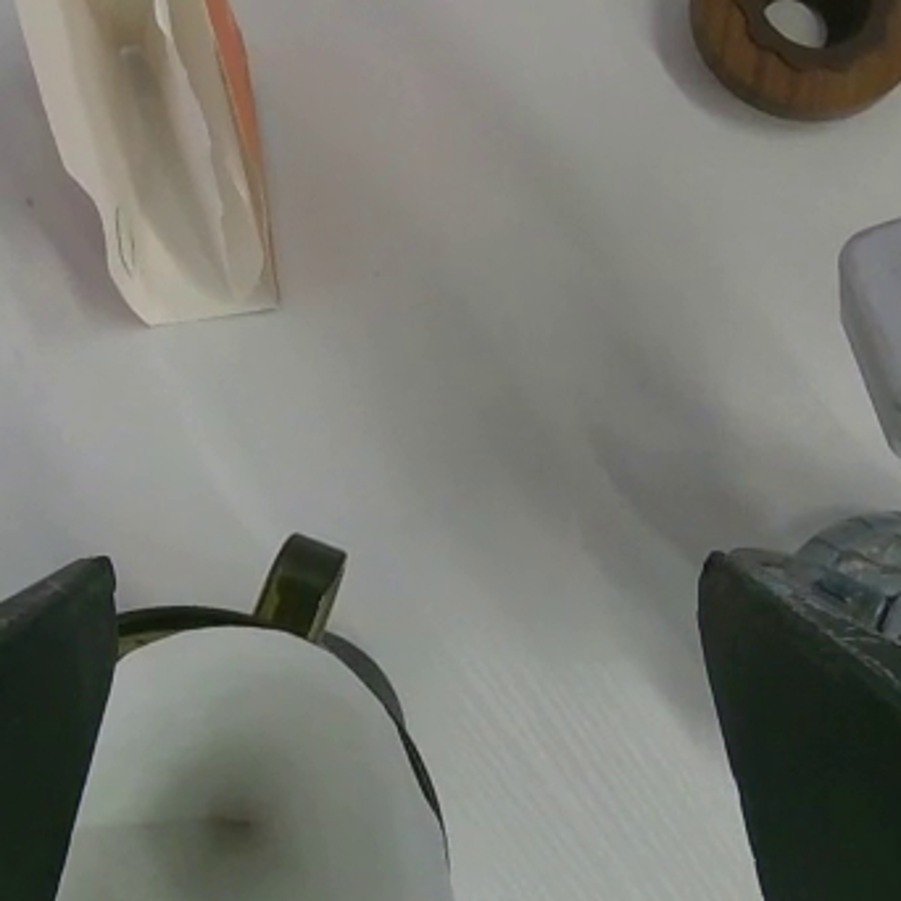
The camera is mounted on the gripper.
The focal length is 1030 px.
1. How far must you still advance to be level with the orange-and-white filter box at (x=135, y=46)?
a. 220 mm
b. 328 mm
b
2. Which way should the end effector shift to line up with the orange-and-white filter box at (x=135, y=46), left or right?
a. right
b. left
b
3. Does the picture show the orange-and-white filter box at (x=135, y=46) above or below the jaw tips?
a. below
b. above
b
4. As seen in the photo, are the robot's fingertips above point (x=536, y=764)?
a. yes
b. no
a
